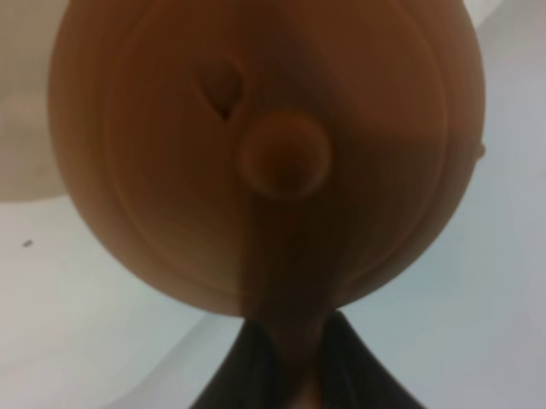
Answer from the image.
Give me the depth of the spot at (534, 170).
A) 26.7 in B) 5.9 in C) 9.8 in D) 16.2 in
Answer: D) 16.2 in
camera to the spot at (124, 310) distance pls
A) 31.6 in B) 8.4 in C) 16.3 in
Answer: C) 16.3 in
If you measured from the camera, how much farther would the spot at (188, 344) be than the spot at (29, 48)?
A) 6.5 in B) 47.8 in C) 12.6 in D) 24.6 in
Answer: C) 12.6 in
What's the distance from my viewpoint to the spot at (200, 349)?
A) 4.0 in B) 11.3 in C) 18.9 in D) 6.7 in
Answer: C) 18.9 in
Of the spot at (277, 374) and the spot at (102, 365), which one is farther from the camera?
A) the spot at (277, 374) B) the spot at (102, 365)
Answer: B) the spot at (102, 365)
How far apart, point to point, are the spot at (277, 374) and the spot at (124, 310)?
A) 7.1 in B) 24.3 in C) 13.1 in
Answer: C) 13.1 in
